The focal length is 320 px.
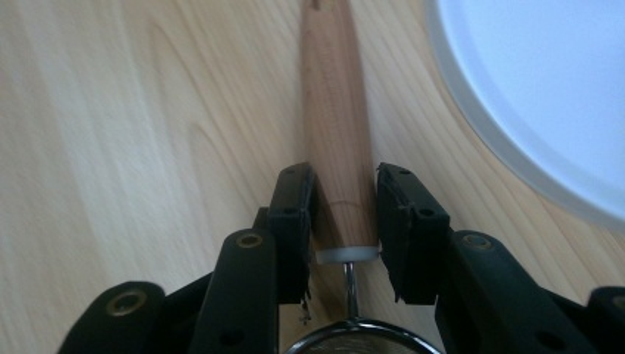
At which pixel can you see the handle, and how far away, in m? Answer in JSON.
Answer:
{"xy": [335, 148], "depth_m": 0.094}

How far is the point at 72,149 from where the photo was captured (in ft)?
0.391

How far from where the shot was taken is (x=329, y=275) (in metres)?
0.111

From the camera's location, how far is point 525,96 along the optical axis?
131 millimetres

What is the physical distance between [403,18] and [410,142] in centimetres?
6.0

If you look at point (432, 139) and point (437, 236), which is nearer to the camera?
point (437, 236)

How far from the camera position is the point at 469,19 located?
0.136m

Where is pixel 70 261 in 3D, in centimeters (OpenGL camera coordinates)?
(-8.4, -3.0, -11.0)

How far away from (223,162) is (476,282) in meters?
0.095

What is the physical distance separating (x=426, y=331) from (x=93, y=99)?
0.501 feet

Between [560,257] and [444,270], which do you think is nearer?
[444,270]

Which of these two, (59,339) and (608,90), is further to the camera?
(608,90)

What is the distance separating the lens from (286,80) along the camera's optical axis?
0.134 m

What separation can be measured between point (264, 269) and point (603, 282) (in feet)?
0.472

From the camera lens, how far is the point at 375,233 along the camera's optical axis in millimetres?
93

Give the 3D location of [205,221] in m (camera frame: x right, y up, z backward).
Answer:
(-0.039, -0.017, -0.118)

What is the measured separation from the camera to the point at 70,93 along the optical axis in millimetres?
124

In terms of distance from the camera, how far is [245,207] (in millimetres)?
121
